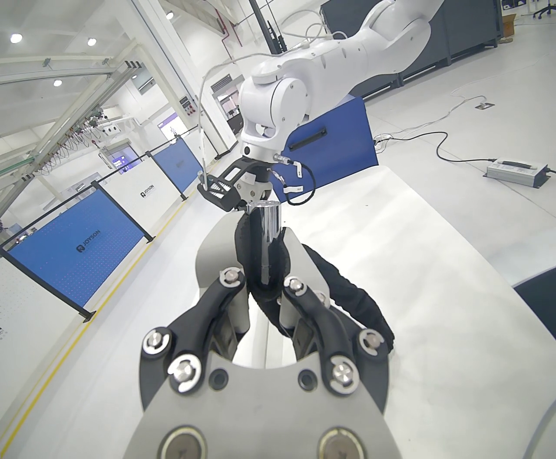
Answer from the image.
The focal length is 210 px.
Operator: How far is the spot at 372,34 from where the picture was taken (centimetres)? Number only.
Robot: 32
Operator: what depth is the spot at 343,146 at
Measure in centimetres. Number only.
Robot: 72
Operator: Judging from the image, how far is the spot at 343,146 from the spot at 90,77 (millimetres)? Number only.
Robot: 7171
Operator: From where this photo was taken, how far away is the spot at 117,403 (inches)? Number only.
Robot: 48
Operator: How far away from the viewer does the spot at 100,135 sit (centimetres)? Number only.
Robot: 534
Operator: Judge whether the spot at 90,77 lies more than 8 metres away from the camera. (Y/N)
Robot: N
